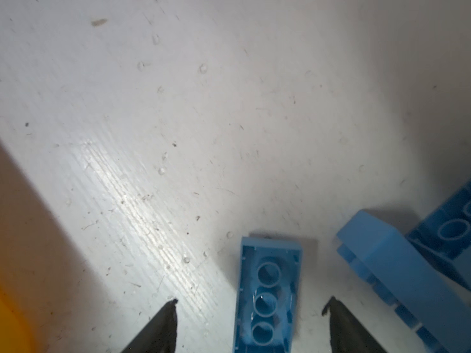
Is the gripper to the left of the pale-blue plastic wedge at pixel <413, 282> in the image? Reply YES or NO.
YES.

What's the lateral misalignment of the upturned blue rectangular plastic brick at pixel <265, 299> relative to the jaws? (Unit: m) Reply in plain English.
The lateral move that lines the hand up with the upturned blue rectangular plastic brick at pixel <265, 299> is 0.007 meters to the right.

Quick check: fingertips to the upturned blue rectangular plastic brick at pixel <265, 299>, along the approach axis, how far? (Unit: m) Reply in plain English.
Along the gripper's pointing direction, the upturned blue rectangular plastic brick at pixel <265, 299> lies ahead of the fingertips by 0.017 meters.

